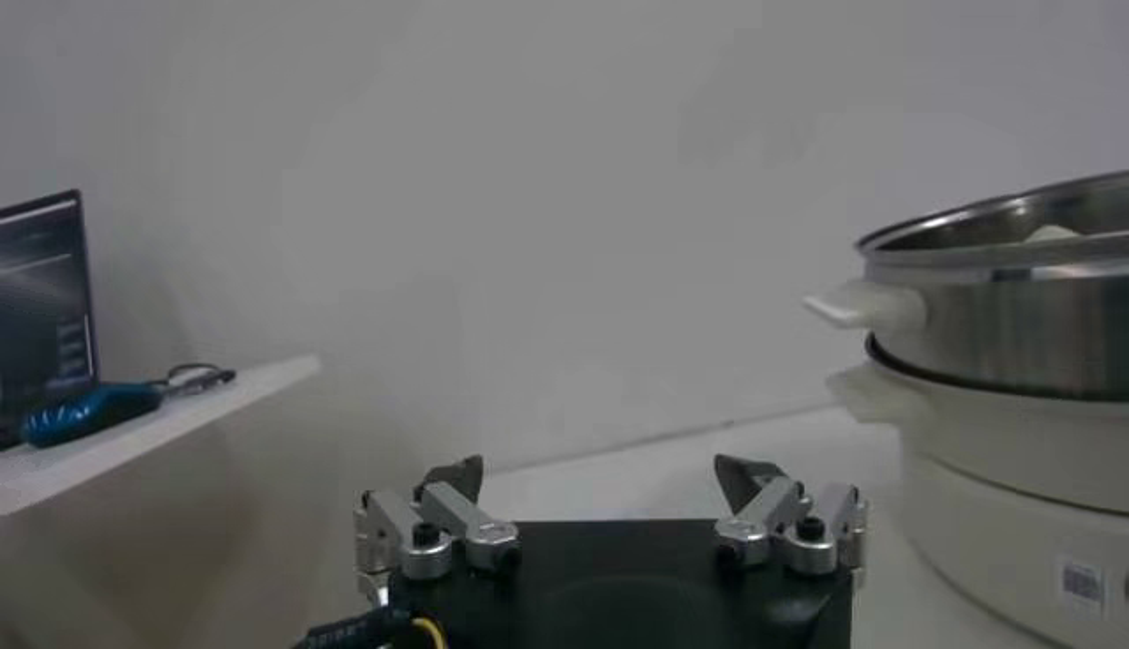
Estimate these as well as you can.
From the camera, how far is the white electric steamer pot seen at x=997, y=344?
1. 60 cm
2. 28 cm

2.

